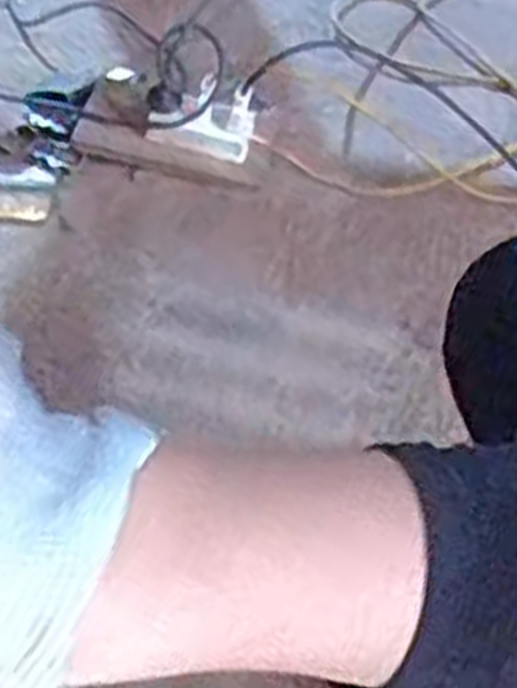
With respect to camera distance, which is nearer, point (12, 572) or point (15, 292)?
point (12, 572)

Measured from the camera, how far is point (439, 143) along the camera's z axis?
123.7cm

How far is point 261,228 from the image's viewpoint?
3.735 ft

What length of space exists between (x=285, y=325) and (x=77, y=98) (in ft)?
1.186

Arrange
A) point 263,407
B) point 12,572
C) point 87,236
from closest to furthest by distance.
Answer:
point 12,572
point 263,407
point 87,236

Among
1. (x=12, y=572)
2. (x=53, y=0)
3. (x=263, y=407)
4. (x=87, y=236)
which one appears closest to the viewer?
(x=12, y=572)

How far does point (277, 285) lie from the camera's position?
109.4cm

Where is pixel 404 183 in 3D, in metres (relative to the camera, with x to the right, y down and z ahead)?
(0.149, -0.165, 1.177)

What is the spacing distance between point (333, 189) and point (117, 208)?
21.9cm

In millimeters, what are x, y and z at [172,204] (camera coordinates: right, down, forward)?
(-86, -140, 1151)

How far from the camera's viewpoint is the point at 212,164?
1.172 meters

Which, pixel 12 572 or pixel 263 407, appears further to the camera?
pixel 263 407

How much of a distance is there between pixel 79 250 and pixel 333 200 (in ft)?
0.848

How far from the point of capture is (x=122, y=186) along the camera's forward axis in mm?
1169

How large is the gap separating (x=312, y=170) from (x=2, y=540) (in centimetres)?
102.6

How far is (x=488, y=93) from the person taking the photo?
127.9 cm

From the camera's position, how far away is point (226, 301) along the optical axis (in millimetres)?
1075

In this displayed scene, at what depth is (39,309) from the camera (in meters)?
1.083

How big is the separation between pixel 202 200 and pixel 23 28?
397mm

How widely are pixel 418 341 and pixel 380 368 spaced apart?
4.8 cm

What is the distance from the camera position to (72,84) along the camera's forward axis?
1.219 meters

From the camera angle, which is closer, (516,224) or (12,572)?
(12,572)

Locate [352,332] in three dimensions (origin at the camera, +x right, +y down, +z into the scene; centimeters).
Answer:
(8.6, -1.2, 105.9)
